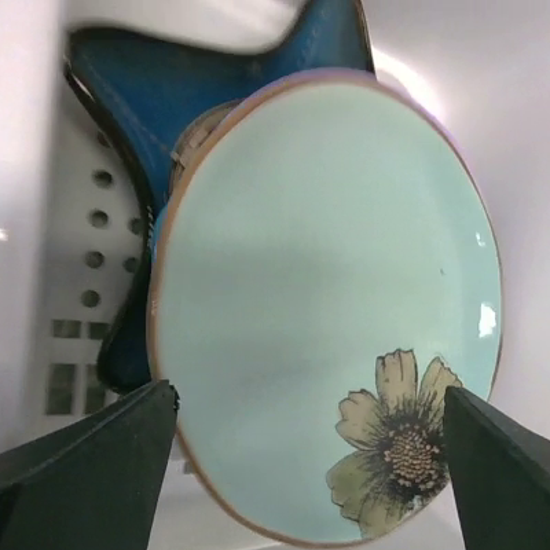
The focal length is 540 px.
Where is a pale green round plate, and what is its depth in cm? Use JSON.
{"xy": [325, 293], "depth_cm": 23.2}
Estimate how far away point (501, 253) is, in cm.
31.6
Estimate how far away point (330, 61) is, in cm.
25.9
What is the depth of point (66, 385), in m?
0.247
